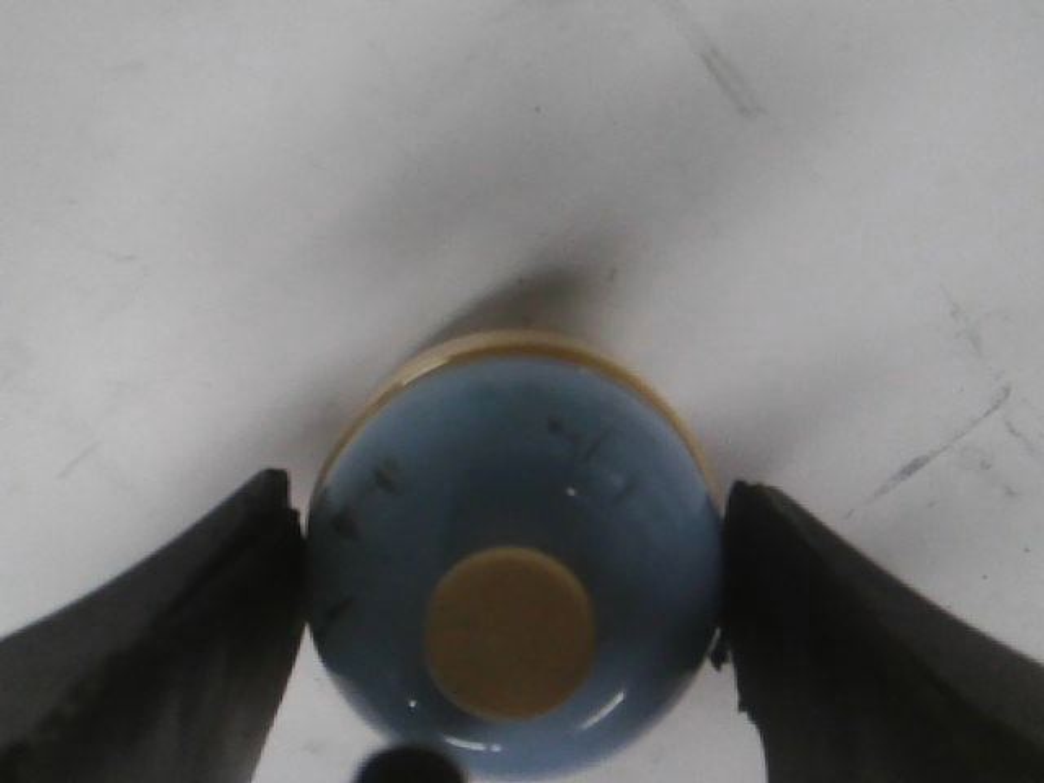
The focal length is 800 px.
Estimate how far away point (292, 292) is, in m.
0.155
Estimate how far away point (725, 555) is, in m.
0.110
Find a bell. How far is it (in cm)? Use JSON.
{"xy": [514, 555], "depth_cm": 9.1}
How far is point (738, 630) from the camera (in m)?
0.111
